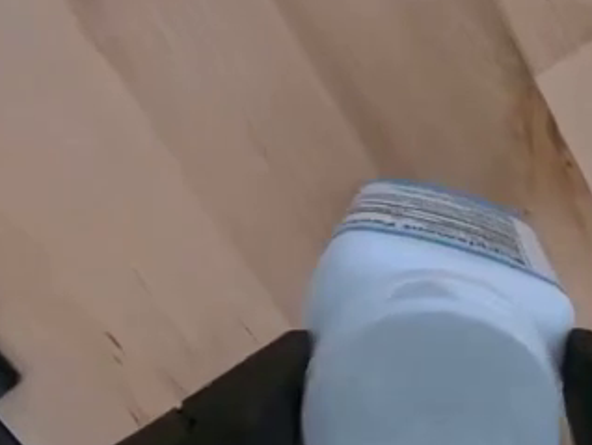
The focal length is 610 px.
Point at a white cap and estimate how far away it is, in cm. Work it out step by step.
Position in the image: (434, 386)
Endpoints: (304, 402), (561, 402)
Size in pixels = 561 - 304 = 257 px
Actual size ≈ 3.7 cm
Depth = focal length · actual size / size in pixels = 610 · 3.7 / 257 = 8.8 cm
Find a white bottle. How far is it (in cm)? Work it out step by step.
Position in the image: (438, 302)
Endpoints: (315, 346), (558, 373)
Size in pixels = √((558 - 315)² + (373 - 346)²) = 244 px
Actual size ≈ 3.6 cm
Depth = focal length · actual size / size in pixels = 610 · 3.6 / 244 = 9.0 cm
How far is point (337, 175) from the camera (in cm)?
16.2
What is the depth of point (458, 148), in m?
0.16
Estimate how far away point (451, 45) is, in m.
0.15
